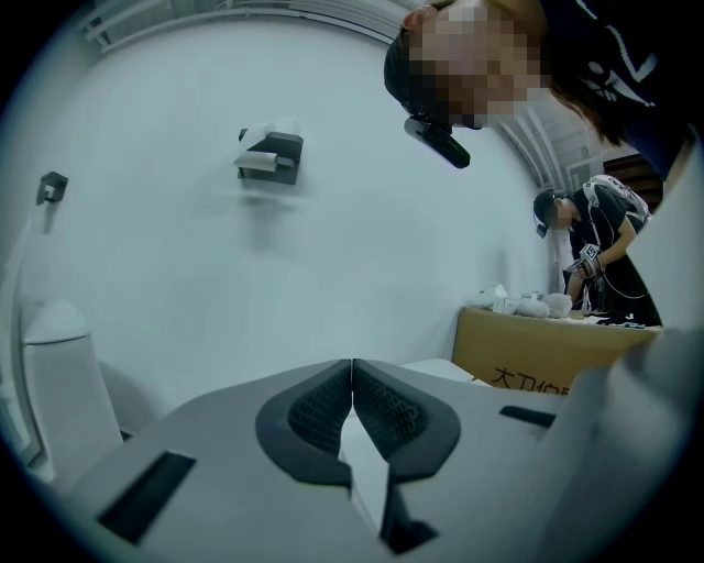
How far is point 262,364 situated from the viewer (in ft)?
1.387

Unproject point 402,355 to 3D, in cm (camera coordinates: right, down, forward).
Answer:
(18.9, 28.9, 58.6)

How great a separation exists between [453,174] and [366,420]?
0.981 meters

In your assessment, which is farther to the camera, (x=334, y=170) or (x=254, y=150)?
(x=334, y=170)

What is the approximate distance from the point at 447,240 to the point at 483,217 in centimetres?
38.2

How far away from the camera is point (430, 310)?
0.626 meters

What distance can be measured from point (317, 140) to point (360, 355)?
0.744m

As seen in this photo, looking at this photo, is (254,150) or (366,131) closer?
(254,150)

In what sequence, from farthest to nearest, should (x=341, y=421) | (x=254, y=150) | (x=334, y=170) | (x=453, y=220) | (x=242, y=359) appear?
1. (x=453, y=220)
2. (x=334, y=170)
3. (x=242, y=359)
4. (x=254, y=150)
5. (x=341, y=421)

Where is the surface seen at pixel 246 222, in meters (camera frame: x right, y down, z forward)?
(-0.293, -0.159, 0.406)

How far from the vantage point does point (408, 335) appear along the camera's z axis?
0.592m

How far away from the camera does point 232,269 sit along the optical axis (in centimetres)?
39.7

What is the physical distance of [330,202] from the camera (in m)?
0.483

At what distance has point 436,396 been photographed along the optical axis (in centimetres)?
6.1

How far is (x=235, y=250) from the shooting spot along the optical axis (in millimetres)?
399

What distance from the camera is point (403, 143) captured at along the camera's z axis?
571mm

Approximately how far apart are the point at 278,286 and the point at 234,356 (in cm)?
24.7

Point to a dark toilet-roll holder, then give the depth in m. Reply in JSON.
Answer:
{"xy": [289, 145], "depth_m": 0.365}
